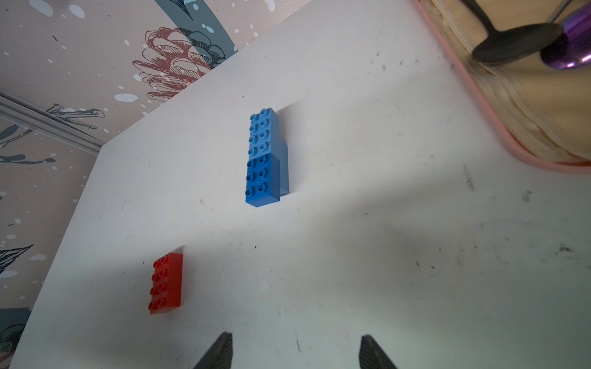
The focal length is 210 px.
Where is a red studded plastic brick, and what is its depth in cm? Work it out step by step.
Position in the image: (167, 277)
Edges: (152, 283), (181, 284)
Span in pixels = sqrt((181 - 152)^2 + (284 - 283)^2) = 29 px
Actual span: about 3.7 cm
Depth = focal length * actual span / span in pixels = 210 * 3.7 / 29 = 26.8 cm
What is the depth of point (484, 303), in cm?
13.1
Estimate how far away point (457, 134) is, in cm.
15.9
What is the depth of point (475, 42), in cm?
16.7
